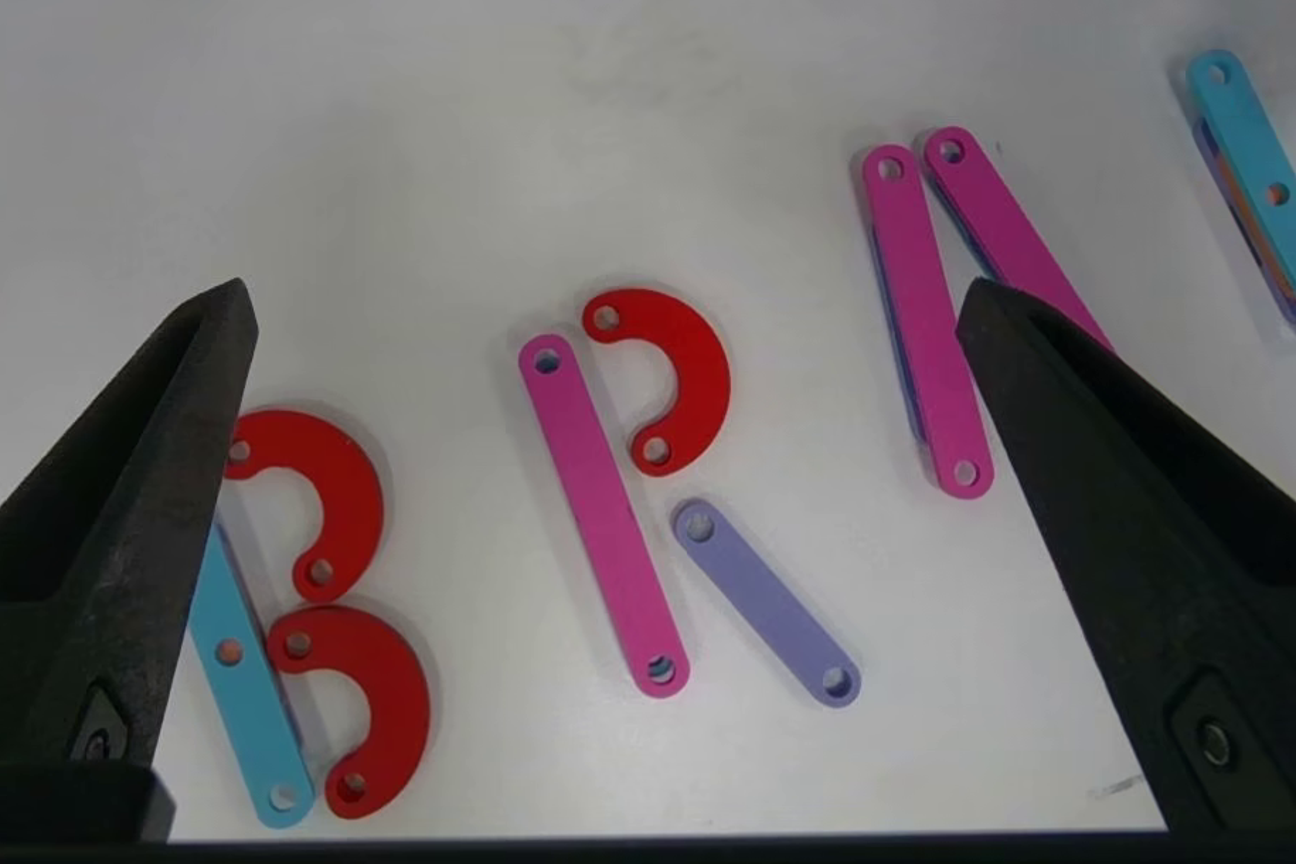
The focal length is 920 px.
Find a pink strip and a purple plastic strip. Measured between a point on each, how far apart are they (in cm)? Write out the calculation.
Pink strip: pixel (547, 359), depth ≈ 32.6 cm
Purple plastic strip: pixel (793, 635), depth ≈ 31.8 cm
Gap across the image ≈ 12.9 cm
Depth gap = 32.6 − 31.8 = 0.8 cm
Total distance = √(gap across the image² + depth gap²) = √(12.9² + 0.8²) = 12.9 cm
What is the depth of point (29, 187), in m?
0.335
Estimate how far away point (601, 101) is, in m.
0.346
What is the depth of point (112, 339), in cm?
32.8
